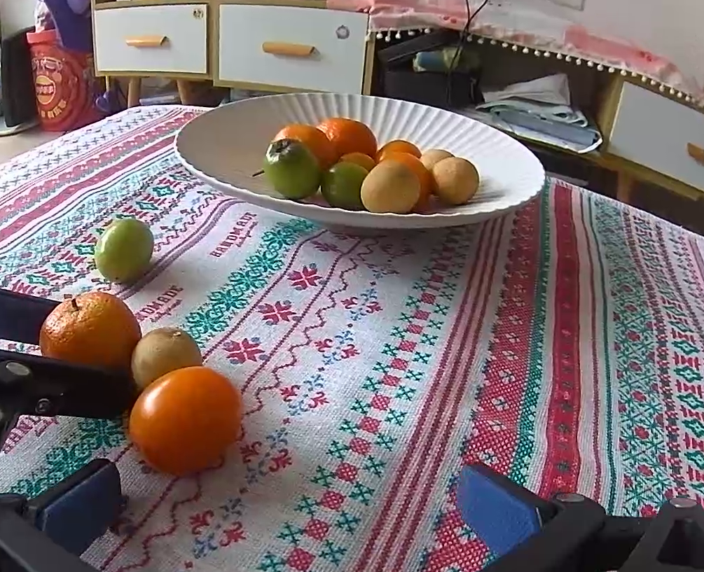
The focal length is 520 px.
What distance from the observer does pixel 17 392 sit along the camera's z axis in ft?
0.311

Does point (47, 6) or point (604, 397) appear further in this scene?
point (47, 6)

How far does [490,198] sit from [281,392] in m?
0.119

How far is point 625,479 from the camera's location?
0.120 m

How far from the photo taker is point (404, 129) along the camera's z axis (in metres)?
0.273

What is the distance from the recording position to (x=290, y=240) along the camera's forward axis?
0.650ft

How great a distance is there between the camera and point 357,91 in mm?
840

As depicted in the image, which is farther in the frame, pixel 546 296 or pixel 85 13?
pixel 85 13

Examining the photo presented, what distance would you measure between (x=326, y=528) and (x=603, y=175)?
880 millimetres

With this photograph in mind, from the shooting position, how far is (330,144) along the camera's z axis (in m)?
0.218

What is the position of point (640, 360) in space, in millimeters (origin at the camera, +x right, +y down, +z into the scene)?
(106, 24, 168)

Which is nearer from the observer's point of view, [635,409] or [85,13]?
[635,409]

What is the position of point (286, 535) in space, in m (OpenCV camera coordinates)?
(-0.013, 0.052, 0.100)

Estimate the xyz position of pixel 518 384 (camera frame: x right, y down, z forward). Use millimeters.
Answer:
(50, 28, 148)

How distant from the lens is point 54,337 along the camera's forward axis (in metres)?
0.120

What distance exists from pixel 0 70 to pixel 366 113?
117.3 centimetres

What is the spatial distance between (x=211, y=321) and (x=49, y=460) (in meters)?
0.067

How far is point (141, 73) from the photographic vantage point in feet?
3.033

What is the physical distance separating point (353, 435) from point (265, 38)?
0.862 meters

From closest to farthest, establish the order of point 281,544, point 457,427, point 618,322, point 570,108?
point 281,544 < point 457,427 < point 618,322 < point 570,108

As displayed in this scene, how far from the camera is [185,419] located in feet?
0.338

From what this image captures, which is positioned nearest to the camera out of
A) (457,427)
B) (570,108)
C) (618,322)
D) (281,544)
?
(281,544)

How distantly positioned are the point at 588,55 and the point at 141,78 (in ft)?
2.755
